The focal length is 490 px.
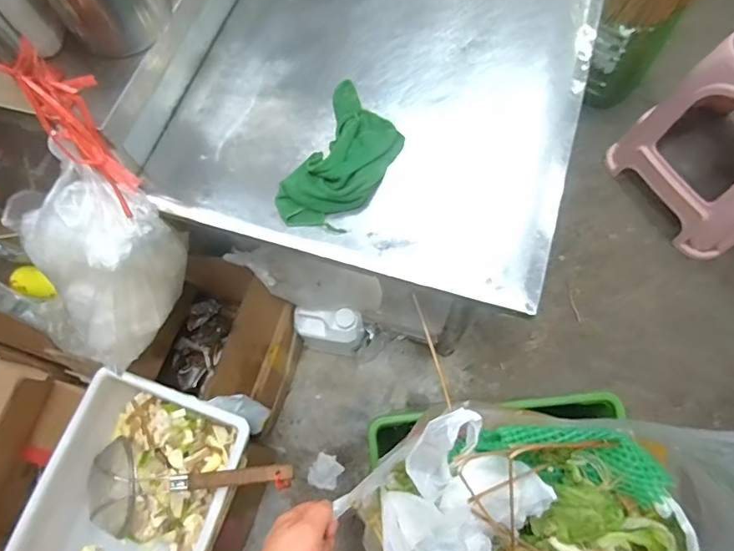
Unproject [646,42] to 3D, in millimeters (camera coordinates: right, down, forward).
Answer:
(765, -640, 1358)

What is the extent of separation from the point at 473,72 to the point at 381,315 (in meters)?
0.619

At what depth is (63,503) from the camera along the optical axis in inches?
35.08

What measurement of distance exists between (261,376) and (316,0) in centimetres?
73.3

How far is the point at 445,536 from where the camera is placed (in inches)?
17.62

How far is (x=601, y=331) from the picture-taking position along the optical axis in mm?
1243

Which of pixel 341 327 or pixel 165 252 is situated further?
pixel 341 327

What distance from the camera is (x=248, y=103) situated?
0.757 metres

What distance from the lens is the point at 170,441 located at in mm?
925

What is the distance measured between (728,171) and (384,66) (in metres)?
1.234

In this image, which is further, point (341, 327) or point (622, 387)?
point (622, 387)

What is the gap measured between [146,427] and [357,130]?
689mm

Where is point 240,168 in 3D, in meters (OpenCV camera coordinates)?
(-0.187, -0.157, 0.709)

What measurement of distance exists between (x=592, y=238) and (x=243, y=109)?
3.507 feet

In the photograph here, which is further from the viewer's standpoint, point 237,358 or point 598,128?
point 598,128

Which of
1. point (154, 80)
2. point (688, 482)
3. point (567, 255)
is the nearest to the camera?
point (688, 482)

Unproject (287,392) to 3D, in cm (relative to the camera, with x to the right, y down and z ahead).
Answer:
(-20.6, 30.4, 125.3)

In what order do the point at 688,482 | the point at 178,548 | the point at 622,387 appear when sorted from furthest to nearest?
the point at 622,387, the point at 178,548, the point at 688,482

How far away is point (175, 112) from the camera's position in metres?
0.773

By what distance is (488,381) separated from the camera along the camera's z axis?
4.077 feet

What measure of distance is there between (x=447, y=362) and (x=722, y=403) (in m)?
0.679

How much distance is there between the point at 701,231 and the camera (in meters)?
1.260

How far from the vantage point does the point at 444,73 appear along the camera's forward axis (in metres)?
0.772
